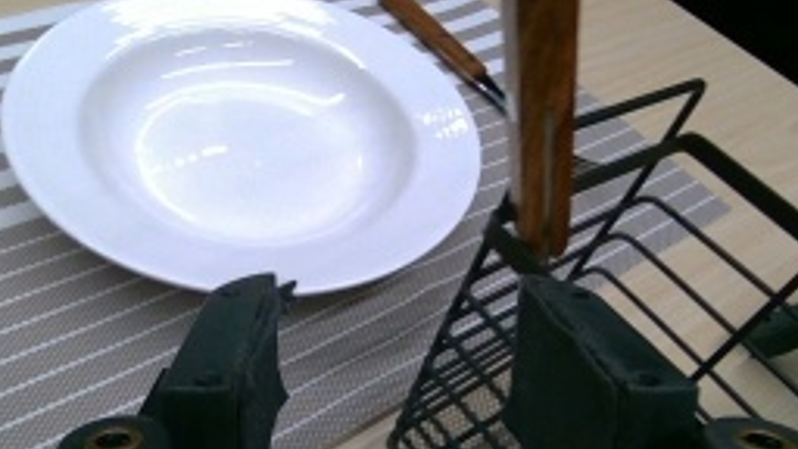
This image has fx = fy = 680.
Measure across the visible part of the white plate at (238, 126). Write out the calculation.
Physical size: about 20.5 cm
Edge pixels: (0, 125), (480, 151)
Size in pixels = sqrt((480 - 0)^2 + (151 - 125)^2) = 481 px
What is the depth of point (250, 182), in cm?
31.5
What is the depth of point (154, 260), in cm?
24.6
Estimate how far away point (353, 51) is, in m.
0.35
